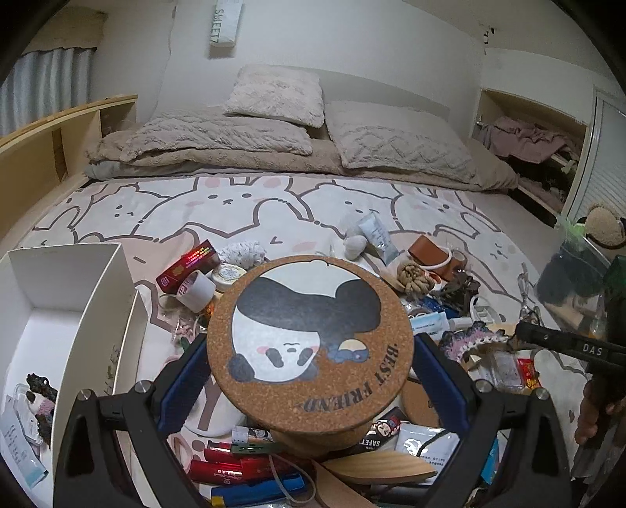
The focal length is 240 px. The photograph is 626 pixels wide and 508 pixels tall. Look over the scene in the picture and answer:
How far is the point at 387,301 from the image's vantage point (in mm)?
115

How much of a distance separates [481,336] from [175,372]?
32.5 centimetres

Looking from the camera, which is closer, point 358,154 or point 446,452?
point 446,452

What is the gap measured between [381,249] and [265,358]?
0.357 m

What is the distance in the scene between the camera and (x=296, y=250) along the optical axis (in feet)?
1.321

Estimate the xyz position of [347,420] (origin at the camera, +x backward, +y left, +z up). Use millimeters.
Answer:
(-74, -13, -55)

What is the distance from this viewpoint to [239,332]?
0.100 meters

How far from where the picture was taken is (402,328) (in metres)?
0.103

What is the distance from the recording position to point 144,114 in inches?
31.34

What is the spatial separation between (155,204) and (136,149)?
30.1 cm

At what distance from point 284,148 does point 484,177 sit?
911mm

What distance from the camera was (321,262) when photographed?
0.440 ft

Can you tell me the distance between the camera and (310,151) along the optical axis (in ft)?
2.401

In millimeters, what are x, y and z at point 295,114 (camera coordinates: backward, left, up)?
(-759, 57, 572)

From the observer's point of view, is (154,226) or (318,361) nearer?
(318,361)

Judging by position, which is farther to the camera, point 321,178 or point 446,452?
point 321,178

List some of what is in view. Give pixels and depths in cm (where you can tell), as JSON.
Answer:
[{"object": "white box", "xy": [97, 312]}, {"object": "round cork coaster", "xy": [308, 340], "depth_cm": 9.9}]

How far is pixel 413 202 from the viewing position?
2.115 feet
